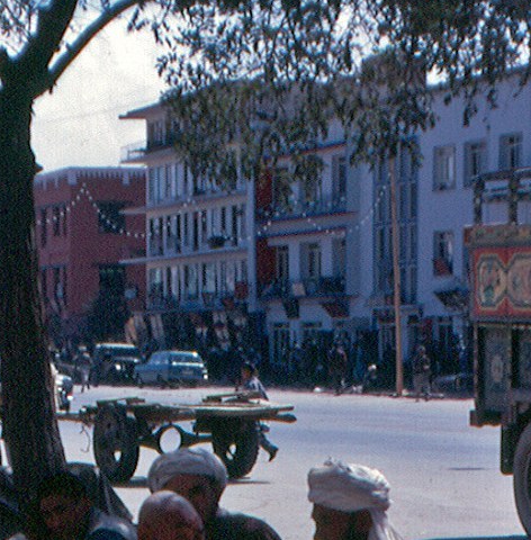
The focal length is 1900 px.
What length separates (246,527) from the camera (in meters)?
6.65

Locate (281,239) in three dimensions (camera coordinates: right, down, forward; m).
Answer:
(0.68, -1.30, 80.10)

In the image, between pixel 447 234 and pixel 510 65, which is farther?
pixel 447 234

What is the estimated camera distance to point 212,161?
1245 cm

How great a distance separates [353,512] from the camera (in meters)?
5.80

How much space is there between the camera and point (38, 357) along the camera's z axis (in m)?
10.8

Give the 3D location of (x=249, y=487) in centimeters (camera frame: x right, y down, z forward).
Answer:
(-18, 243, 2115)

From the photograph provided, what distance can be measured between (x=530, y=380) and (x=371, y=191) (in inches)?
2220

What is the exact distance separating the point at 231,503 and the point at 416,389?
113ft

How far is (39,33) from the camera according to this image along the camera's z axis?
10.7 meters

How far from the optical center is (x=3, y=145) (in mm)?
10651

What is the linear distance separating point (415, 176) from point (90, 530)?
2393 inches

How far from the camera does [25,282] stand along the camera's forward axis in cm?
1060

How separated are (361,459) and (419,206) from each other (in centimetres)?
4346

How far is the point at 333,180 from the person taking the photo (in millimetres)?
74936

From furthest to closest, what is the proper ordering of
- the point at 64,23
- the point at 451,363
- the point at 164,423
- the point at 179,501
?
the point at 451,363 > the point at 164,423 > the point at 64,23 > the point at 179,501

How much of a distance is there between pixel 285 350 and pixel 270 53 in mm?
65691

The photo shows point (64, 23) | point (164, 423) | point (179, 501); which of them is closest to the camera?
point (179, 501)

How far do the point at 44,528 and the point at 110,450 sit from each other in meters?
15.7

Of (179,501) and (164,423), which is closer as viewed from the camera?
(179,501)

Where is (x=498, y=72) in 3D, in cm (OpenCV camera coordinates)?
(133, -113, 1097)

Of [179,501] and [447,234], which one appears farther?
[447,234]

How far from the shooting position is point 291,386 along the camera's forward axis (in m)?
68.4
